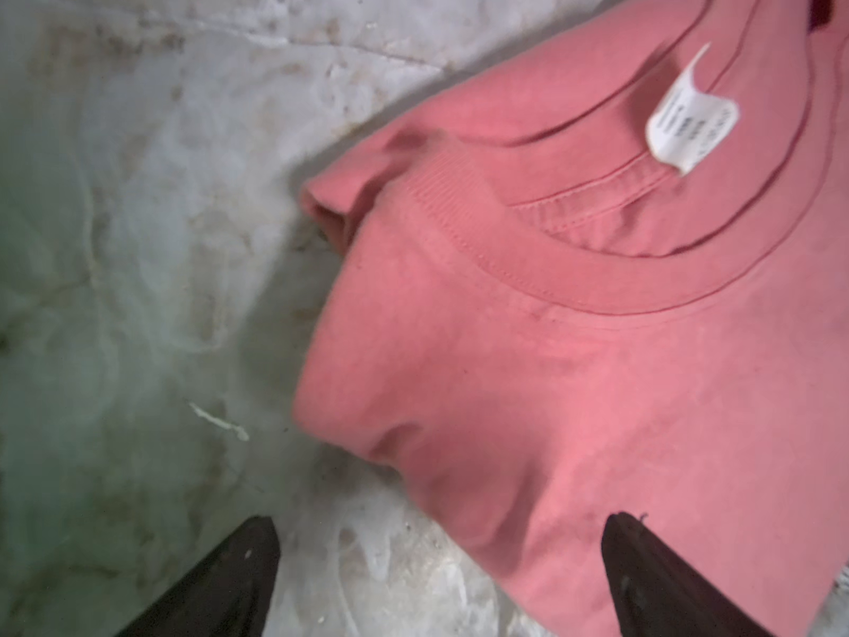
Q1. Self-check: in my camera frame, up or down to aim at the pink t-shirt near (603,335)?
A1. Should be up.

Q2. What move in the plane at right angles to the fingers makes the tool tip face the white sticker head-on?
A2. 0.081 m right and 0.093 m up, roughly.

Q3. Would a 0.1 m advance of the TCP along its approach vector fall short of the white sticker? Return a boolean.
A3. false

Q4. The pink t-shirt sideways from the fingers: how far?
A4. My estimate is 0.054 m right.

